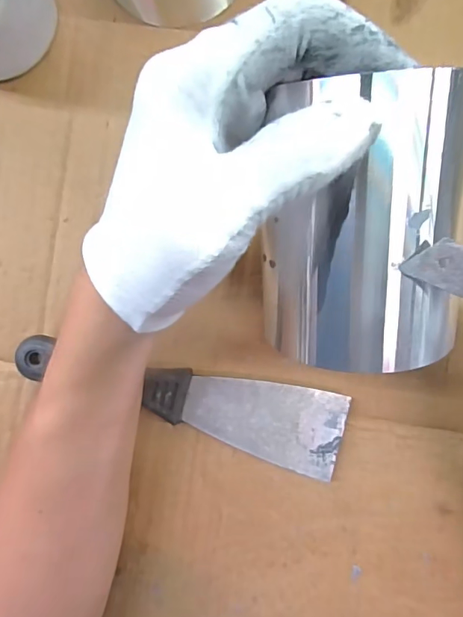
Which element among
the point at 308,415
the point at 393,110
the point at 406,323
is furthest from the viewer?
the point at 308,415

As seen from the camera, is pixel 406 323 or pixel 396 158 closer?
pixel 396 158

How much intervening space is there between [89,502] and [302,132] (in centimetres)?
18.3

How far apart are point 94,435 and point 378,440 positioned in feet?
0.531

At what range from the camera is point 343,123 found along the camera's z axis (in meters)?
0.137

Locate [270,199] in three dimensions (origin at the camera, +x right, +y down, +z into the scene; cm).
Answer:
(1.1, -3.2, 13.2)

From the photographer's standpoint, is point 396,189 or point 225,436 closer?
point 396,189

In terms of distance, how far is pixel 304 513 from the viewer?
0.266m

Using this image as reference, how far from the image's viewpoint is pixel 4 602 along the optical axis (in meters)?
0.199

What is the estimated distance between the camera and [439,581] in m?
0.262

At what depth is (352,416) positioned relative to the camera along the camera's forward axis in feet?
0.880

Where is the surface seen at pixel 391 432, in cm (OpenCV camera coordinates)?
(9.4, 7.3, 26.5)

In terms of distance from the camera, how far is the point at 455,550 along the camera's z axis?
0.261m

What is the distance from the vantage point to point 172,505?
0.271m

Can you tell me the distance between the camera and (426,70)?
159 mm

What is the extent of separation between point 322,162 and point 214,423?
17.5cm

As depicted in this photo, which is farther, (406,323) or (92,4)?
(92,4)

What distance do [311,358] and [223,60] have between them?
12.5cm

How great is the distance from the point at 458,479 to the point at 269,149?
0.226 meters

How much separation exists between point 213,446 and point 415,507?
0.122 metres

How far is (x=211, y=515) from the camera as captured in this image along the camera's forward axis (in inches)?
10.66

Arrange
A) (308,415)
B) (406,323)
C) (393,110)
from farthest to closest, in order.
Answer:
(308,415) > (406,323) > (393,110)

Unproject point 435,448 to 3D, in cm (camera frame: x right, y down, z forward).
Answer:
(11.8, 8.1, 26.1)
